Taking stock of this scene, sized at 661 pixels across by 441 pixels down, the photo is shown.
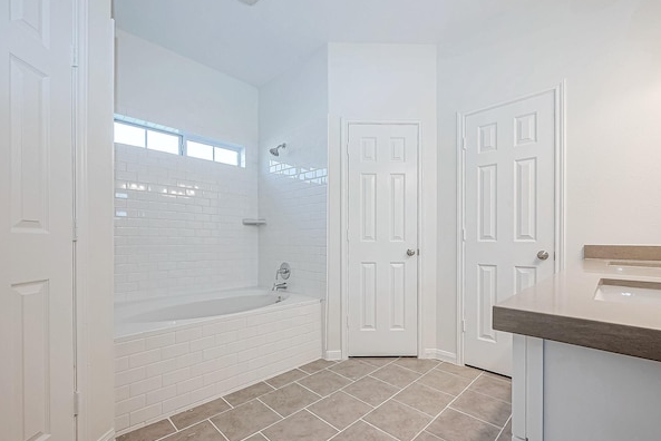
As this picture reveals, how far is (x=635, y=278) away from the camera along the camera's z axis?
3.00ft

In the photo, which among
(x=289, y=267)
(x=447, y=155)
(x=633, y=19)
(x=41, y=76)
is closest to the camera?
(x=41, y=76)

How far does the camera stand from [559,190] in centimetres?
193

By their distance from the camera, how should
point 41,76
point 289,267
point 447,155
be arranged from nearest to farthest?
point 41,76 → point 447,155 → point 289,267

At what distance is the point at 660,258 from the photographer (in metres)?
1.42

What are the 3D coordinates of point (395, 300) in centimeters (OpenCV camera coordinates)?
(55, 68, 256)

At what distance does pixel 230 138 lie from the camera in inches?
130

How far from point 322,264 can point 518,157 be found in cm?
170

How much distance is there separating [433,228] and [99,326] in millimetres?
2268

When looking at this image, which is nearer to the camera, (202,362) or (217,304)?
(202,362)

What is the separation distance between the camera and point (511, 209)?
2139 millimetres

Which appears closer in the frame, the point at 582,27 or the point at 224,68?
the point at 582,27

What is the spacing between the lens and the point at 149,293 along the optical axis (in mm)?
2695

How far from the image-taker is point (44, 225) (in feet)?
3.79

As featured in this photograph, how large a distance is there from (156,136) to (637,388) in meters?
3.34

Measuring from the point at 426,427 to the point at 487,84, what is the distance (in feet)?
7.69

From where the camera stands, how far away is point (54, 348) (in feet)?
3.88

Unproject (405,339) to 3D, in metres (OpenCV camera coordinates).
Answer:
(0.63, 1.00, 2.54)

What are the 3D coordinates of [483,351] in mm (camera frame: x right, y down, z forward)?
(1145, 980, 2246)

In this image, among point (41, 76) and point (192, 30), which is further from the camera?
point (192, 30)

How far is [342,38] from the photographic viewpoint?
2593 mm

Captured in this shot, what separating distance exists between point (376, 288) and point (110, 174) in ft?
6.51

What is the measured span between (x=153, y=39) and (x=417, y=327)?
3.36 m
